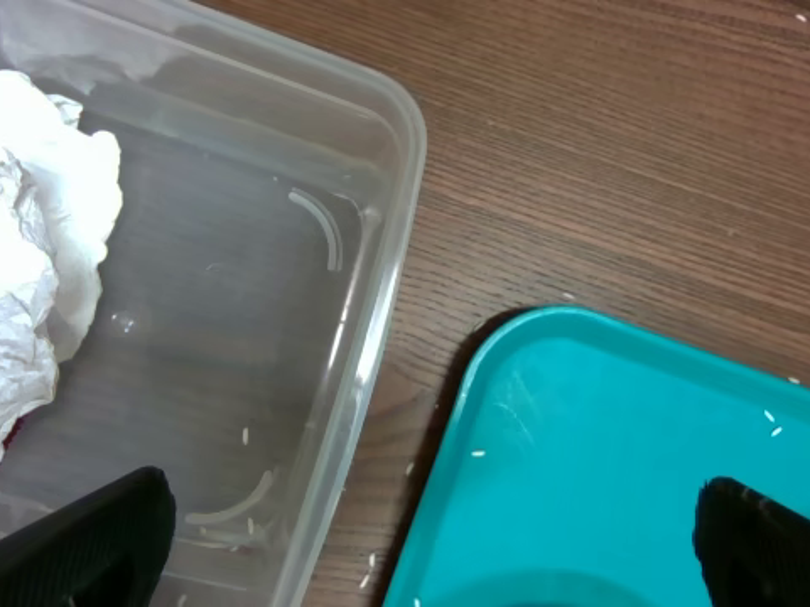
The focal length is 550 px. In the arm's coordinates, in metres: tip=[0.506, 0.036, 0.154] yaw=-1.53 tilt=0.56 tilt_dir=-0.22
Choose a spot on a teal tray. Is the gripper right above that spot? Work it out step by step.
Teal tray: pixel (606, 415)
Where the gripper would land: (379, 408)
Gap right in the image ≈ 0.108 m
Gap up in the image ≈ -0.003 m
Image right, in the arm's axes = (cos(yaw), sin(yaw)) = (cos(-1.53), sin(-1.53)) = (0.041, -0.999)
Image up, in the arm's axes = (-sin(yaw), cos(yaw)) = (0.999, 0.041)
Move = gap right × image right + gap up × image up = 0.108 × (0.041, -0.999) + (-0.003) × (0.999, 0.041) = (0.001, -0.108) m
Goal = tip + move = (0.506, 0.036) + (0.001, -0.108) = (0.507, -0.072) m
Length of the move = √(0.001² + (-0.108)²) = 0.108 m
Lined up (within 0.02 m)? 0.108 ≥ 0.02, so no
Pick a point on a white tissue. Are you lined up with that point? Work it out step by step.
White tissue: pixel (5, 177)
Where the gripper would land: (379, 408)
Gap right in the image ≈ -0.132 m
Gap up in the image ≈ 0.083 m
Image right, in the arm's axes = (cos(yaw), sin(yaw)) = (cos(-1.53), sin(-1.53)) = (0.041, -0.999)
Image up, in the arm's axes = (-sin(yaw), cos(yaw)) = (0.999, 0.041)
Move = gap right × image right + gap up × image up = -0.132 × (0.041, -0.999) + 0.083 × (0.999, 0.041) = (0.078, 0.135) m
Goal = tip + move = (0.506, 0.036) + (0.078, 0.135) = (0.584, 0.171) m
Length of the move = √(0.078² + 0.135²) = 0.156 m
Lined up (within 0.02 m)? 0.156 ≥ 0.02, so no
